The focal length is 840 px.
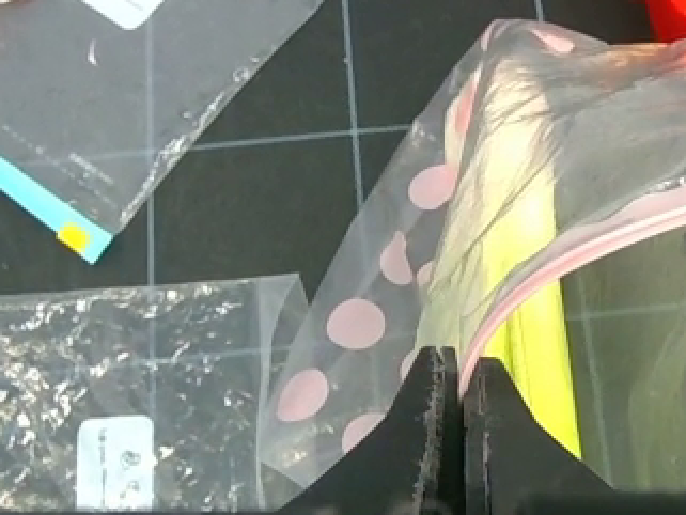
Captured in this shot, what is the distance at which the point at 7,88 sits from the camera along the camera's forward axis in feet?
1.513

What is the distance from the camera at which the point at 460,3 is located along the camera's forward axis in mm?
449

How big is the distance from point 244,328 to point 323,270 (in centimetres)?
4.6

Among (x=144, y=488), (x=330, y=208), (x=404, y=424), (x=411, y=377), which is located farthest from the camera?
(x=330, y=208)

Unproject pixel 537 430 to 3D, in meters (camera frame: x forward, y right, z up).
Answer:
(0.102, 0.024, -0.022)

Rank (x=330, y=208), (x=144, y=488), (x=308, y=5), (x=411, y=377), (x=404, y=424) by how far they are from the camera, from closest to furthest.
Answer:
(x=404, y=424)
(x=411, y=377)
(x=144, y=488)
(x=330, y=208)
(x=308, y=5)

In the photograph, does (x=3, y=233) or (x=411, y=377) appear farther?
(x=3, y=233)

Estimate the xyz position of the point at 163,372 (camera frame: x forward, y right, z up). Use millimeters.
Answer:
(411, -83, -54)

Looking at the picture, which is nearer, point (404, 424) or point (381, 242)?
point (404, 424)

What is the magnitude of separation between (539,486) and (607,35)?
1.298 ft

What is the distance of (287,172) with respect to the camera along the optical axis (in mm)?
433

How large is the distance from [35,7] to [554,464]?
0.453m

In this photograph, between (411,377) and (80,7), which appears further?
(80,7)

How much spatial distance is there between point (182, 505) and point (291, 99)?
0.205 m

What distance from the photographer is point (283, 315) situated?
0.412m

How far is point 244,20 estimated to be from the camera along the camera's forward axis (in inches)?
18.05

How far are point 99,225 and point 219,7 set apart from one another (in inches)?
5.19

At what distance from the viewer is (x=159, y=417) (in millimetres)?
405

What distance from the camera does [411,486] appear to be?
3.43 inches

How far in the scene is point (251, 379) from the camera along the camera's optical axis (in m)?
0.405

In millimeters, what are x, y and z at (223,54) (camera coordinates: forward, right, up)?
(454, -61, 106)

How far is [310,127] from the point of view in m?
0.438

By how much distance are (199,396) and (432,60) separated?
0.674ft
